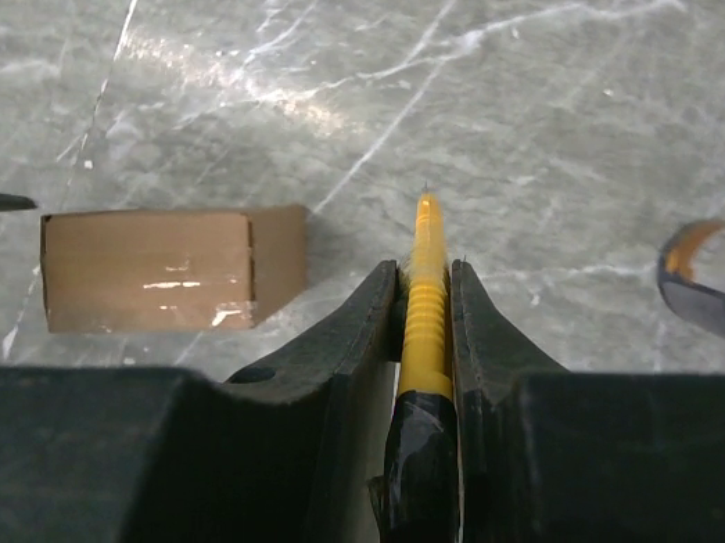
(1) What's the range from the camera to the box, in cm?
Solution: about 28 cm
(2) Before I do anything, I need to know how wide the box is. Report lengths in cm.
Solution: about 6 cm
